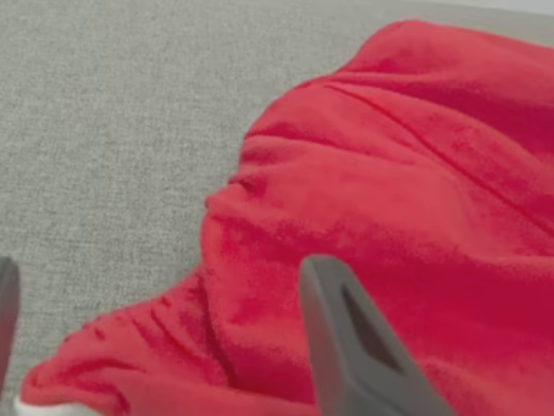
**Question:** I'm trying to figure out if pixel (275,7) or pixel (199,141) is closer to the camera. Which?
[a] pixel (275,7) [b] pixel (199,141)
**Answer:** b

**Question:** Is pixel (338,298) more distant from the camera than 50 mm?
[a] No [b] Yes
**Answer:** b

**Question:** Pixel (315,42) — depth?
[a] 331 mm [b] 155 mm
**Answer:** a

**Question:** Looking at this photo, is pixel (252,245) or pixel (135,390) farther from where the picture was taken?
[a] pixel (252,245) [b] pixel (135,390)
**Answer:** a

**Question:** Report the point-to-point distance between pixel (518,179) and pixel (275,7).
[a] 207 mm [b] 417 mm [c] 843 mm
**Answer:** a

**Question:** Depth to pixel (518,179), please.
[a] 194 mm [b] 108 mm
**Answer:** a

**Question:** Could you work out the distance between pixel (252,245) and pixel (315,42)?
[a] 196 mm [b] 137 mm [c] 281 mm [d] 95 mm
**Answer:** a

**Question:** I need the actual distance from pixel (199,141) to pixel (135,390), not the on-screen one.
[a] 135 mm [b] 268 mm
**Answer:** a

